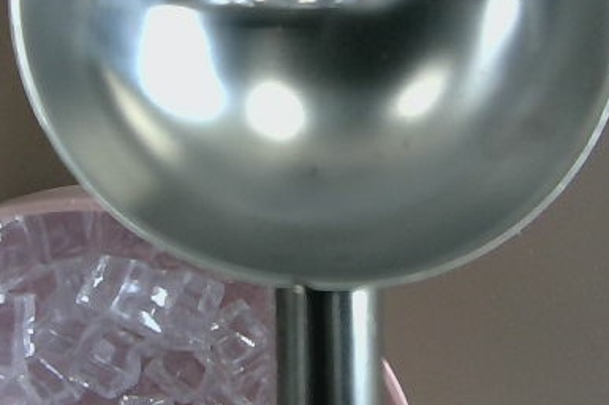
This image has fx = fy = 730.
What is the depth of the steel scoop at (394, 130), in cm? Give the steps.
Physical size ≈ 10.2 cm
Endpoints: (46, 130), (600, 130)
Apparent size = 600 - 46 = 554 px
Depth = focal length * physical size / apparent size = 730 * 10.2 / 554 = 13.4 cm
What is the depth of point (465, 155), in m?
0.13
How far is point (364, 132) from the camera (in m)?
0.14
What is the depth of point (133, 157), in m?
0.13
